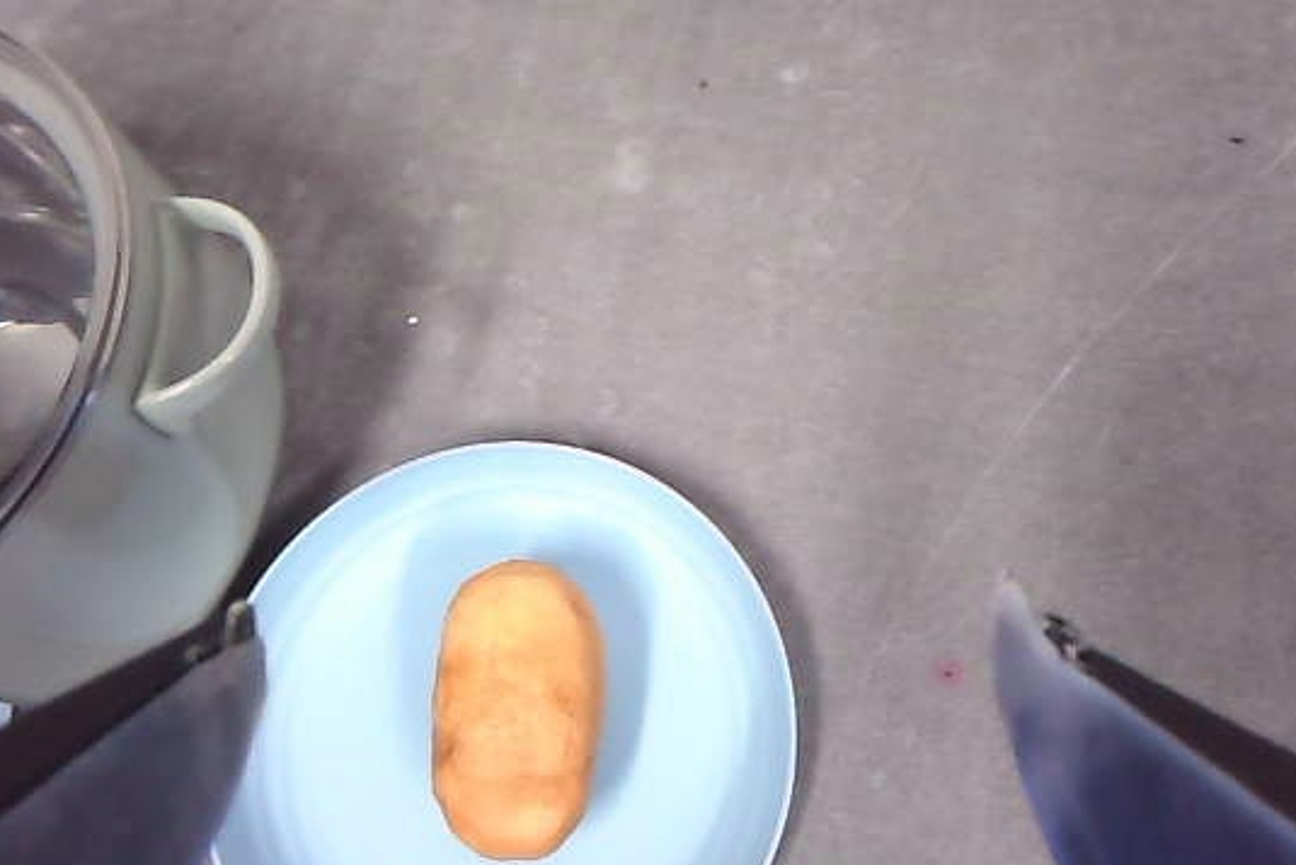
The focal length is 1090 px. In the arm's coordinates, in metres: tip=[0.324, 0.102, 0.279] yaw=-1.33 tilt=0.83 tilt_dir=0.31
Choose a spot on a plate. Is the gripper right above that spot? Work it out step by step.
Plate: at (691, 570)
Going straight down, the gripper lands at: (675, 847)
Offset right in the image ≈ 0.006 m
Offset up in the image ≈ 0.092 m
Image right, in the arm's axes = (cos(yaw), sin(yaw)) = (cos(-1.33), sin(-1.33)) = (0.238, -0.971)
Image up, in the arm's axes = (-sin(yaw), cos(yaw)) = (0.971, 0.238)
Move = offset right · image right + offset up · image up = 0.006 · (0.238, -0.971) + 0.092 · (0.971, 0.238) = (0.091, 0.016) m
Target = tip + move = (0.324, 0.102) + (0.091, 0.016) = (0.415, 0.118) m
Length of the move = √(0.091² + 0.016²) = 0.092 m
Lined up (within 0.02 m)? 0.092 ≥ 0.02, so no
